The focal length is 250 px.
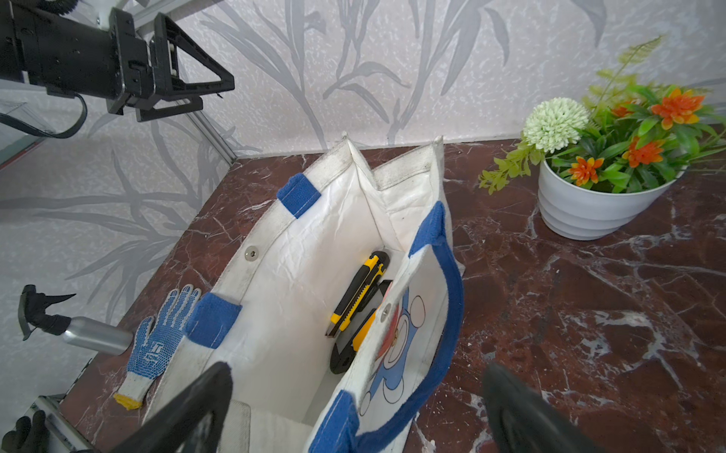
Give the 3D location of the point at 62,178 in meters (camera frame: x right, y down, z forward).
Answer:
(-0.653, -0.105, 0.570)

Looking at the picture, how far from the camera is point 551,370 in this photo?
0.999 ft

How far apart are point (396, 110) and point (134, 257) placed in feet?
2.568

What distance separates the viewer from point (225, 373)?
0.302 ft

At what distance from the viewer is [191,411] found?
73 millimetres

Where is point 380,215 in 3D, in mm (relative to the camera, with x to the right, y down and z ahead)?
(37, -16, 353)

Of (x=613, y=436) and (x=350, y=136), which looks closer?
(x=613, y=436)

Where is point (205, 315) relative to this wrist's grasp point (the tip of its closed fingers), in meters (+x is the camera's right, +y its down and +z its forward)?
(-0.128, 0.019, 0.123)

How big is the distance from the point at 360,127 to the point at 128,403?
2.359ft

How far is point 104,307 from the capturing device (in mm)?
647

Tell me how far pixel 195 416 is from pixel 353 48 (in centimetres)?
60.3

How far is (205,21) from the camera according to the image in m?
0.575

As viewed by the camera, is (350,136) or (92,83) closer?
(92,83)

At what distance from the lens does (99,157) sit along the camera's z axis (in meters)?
0.621

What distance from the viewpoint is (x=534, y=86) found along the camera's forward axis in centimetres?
47.6

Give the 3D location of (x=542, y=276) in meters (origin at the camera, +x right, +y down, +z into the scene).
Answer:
(0.269, 0.064, 0.364)

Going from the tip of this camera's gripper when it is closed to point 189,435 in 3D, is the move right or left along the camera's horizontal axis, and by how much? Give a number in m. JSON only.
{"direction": "left", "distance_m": 0.048}

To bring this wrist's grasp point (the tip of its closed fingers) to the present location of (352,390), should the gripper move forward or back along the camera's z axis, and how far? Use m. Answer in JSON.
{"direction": "forward", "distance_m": 0.070}

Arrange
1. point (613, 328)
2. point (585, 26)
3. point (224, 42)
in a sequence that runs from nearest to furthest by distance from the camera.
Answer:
point (613, 328)
point (585, 26)
point (224, 42)

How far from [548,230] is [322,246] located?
0.352 m

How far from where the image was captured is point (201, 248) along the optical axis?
65.8 cm

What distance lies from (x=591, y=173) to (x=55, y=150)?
0.969 metres

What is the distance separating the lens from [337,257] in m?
0.363

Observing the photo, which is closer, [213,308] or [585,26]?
[213,308]

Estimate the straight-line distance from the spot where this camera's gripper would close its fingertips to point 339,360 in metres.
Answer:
0.298

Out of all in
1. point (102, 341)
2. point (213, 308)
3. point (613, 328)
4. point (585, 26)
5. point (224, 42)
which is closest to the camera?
point (213, 308)

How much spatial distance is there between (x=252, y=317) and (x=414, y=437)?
0.242 m
